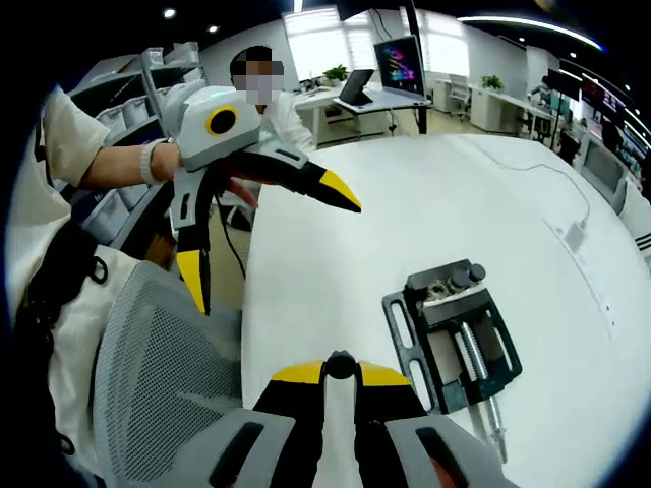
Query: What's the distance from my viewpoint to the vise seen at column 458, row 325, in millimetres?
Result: Maybe 182 millimetres.
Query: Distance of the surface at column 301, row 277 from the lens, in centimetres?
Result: Around 29.5 centimetres.
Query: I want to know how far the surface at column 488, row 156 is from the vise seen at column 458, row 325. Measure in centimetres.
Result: My estimate is 56.3 centimetres.
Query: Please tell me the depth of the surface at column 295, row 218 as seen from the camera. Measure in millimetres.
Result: The depth is 382 millimetres.
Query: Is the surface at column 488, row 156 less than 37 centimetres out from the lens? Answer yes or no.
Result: No.
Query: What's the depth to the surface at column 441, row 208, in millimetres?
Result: It's roughly 339 millimetres from the lens.
